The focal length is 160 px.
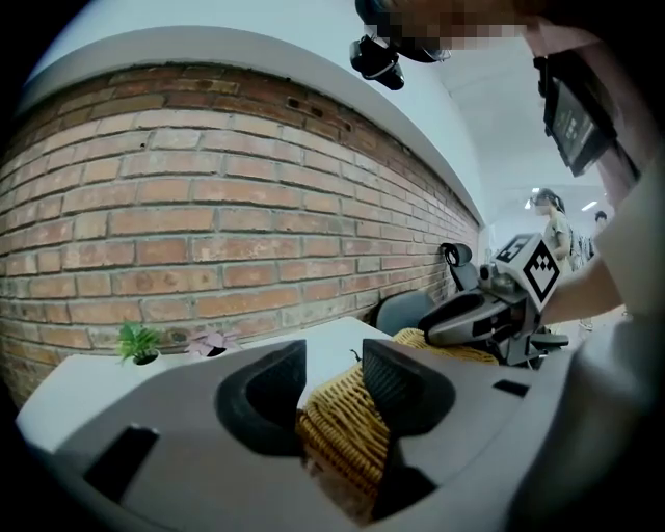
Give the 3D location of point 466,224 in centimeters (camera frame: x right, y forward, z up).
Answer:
(145.6, 139.1, 43.4)

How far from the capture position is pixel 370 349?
0.09m

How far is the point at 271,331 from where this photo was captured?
34.3cm

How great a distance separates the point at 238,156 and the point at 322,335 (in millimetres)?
457

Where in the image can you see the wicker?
(343, 426)

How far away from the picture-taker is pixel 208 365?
0.05 meters

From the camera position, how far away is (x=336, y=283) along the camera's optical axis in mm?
441

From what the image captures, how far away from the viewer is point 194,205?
234 millimetres

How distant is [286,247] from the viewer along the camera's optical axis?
351mm

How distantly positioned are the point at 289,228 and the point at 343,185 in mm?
211

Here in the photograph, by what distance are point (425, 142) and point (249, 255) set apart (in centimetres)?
77.0

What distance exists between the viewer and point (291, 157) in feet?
1.09

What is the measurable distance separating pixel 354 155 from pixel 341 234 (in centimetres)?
27.0

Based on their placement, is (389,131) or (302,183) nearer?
(302,183)

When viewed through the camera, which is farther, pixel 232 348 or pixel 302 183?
pixel 302 183

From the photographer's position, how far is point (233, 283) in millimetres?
291

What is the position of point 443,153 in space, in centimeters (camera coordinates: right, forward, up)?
(53.3, 57.1, 54.0)

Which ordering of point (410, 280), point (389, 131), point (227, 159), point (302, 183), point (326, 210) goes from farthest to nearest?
1. point (410, 280)
2. point (389, 131)
3. point (326, 210)
4. point (302, 183)
5. point (227, 159)
